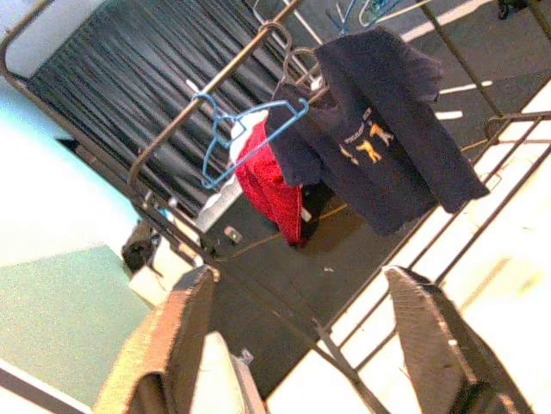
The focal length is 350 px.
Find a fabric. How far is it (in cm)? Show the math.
Position in the image: (372, 140)
Endpoints: (330, 42), (401, 225)
Apparent span = √((401 - 330)² + (225 - 42)²) = 196 px
Real span ≈ 44.4 cm
Distance = focal length · real span / apparent span = 350 · 44.4 / 196 = 79.3 cm
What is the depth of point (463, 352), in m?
0.074
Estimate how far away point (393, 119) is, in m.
0.702
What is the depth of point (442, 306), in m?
0.087
